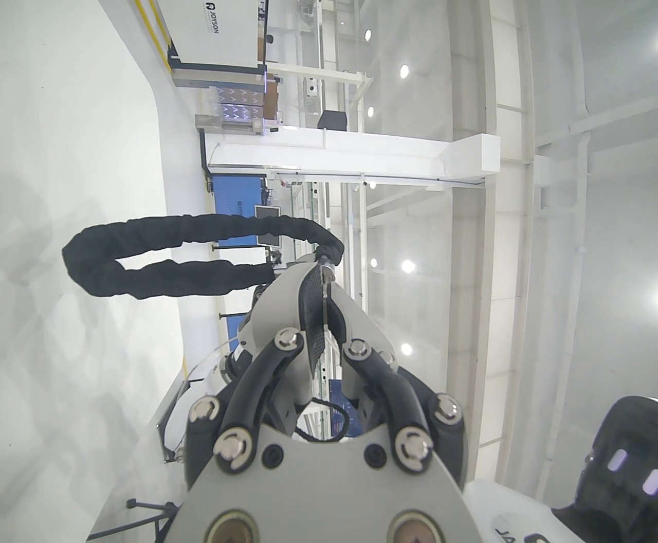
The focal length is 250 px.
Question: The surface at (508, 311) vs the surface at (235, 96): how much deeper into the scene is the first? In feet, please. Digits only.
Answer: 5.7

Question: Guess how far the surface at (526, 206) is from the lens. In feet, please. Digits only.
Answer: 16.1

Question: For the log: distance between the surface at (235, 96) and the surface at (253, 187)? In feet, please. Digits only.
Answer: 4.5

Question: Tell me the distance from the viewpoint to the surface at (467, 43). In feet, please. Digits only.
Answer: 16.0

Question: Estimate the camera's range to the surface at (454, 34). In feet, please. Digits only.
Answer: 16.4

Question: Find the distance between the surface at (526, 206) and the surface at (467, 43). In feet, please. Digits only.
Answer: 12.3

Question: How far is the surface at (454, 34) from the surface at (452, 24)? In feet, please. Digits only.
Answer: 0.8

